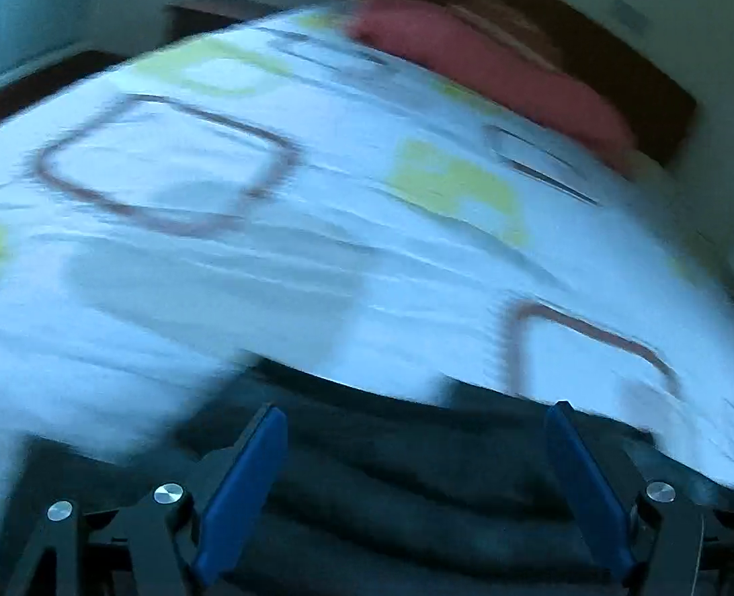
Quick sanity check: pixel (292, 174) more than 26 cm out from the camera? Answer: Yes
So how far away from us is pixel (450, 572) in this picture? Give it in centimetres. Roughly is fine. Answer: 17 cm
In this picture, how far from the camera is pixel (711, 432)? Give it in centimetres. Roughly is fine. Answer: 32 cm
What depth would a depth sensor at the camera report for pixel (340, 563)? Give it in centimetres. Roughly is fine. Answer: 16 cm
